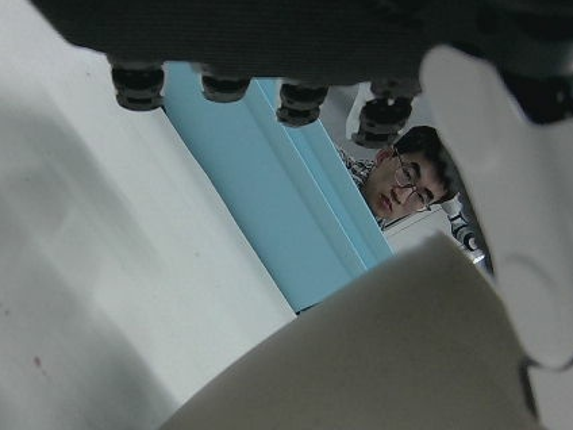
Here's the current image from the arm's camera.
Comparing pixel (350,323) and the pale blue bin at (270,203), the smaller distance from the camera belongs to pixel (350,323).
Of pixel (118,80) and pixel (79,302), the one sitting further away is pixel (79,302).
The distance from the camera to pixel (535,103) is 7 centimetres.
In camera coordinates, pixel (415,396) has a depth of 13 centimetres.
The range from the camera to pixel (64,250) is 21 centimetres.
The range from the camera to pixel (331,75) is 9 centimetres.
